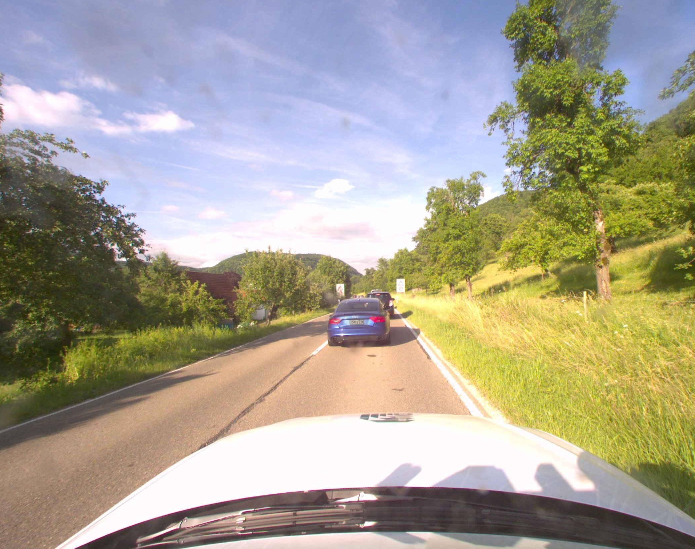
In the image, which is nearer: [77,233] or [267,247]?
[77,233]

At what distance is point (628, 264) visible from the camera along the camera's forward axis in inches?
488

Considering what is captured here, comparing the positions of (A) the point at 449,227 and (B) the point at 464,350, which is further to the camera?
(A) the point at 449,227

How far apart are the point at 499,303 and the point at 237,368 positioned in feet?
28.7

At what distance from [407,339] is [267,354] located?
4.24m

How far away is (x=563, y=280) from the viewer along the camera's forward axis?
1659cm

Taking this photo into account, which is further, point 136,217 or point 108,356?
point 108,356

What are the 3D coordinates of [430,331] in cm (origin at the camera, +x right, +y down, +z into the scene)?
(297, 200, 1107)

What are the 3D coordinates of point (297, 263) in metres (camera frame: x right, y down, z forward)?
(-4.11, -0.84, 28.12)

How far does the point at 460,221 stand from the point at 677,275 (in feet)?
40.3

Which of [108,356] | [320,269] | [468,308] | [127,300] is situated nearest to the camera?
[468,308]

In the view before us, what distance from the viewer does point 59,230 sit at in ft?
27.9

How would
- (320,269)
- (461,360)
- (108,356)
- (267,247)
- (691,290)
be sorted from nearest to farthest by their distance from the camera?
(461,360) → (691,290) → (108,356) → (267,247) → (320,269)

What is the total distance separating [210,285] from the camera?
49.6 m

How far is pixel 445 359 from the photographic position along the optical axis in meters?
6.96

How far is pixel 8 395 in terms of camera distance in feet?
37.4

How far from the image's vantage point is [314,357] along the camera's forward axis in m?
7.88

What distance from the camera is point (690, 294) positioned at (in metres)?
7.38

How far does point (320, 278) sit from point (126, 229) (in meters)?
41.4

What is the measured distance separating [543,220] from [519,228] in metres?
12.1

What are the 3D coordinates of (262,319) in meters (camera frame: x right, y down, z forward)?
(-14.44, 7.72, 57.76)

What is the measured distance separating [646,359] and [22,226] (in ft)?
36.4

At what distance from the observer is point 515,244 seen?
64.4 feet
